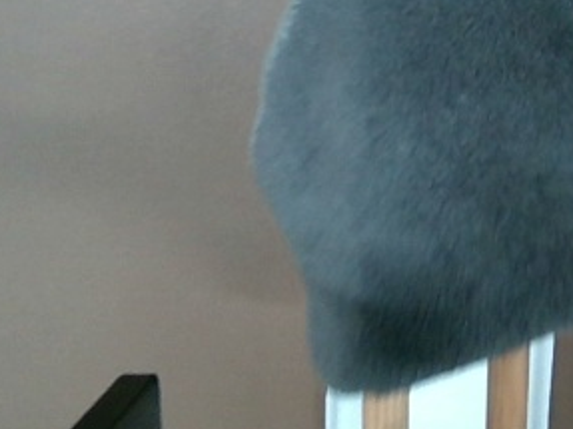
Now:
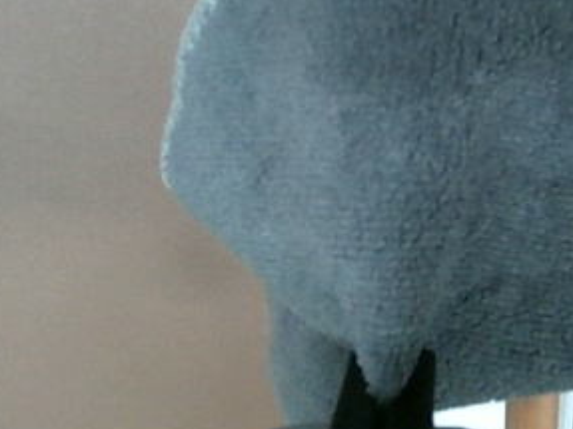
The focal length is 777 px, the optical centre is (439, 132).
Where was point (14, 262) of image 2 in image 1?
[74, 266]
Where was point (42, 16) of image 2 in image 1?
[107, 59]
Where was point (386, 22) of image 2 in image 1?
[402, 68]
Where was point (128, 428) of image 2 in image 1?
[167, 411]
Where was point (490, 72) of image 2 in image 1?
[471, 95]
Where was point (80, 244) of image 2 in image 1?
[131, 250]
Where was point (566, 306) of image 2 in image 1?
[530, 273]
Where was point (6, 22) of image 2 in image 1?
[77, 64]
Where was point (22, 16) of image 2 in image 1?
[91, 59]
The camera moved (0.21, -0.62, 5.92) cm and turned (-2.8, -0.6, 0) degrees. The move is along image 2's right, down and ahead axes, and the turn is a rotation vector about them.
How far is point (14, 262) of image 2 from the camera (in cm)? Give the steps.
In image 1: (74, 266)
Lens distortion: small
With the camera's turn undone = (74, 266) rotated by (2.8, 0.6, 0) degrees = (86, 227)
Shift in x = 86 - 14 = 72 px
Pixels from centre = 86 - 439 = -353 px
Depth = (focal length * move right - pixels from centre * move ahead) / shift = (777 * 0.21 - (-353) * 5.92) / 72 = (163.17 - (-2089.76)) / 72 = 2252.93 / 72 = 31.3 cm
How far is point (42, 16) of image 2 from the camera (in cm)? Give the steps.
In image 1: (107, 59)
Lens distortion: small
With the camera's turn undone = (107, 59) rotated by (2.8, 0.6, 0) degrees = (115, 21)
Shift in x = 115 - 42 = 73 px
Pixels from centre = 115 - 439 = -324 px
Depth = (focal length * move right - pixels from centre * move ahead) / shift = (777 * 0.21 - (-324) * 5.92) / 73 = (163.17 - (-1918.08)) / 73 = 2081.25 / 73 = 28.5 cm
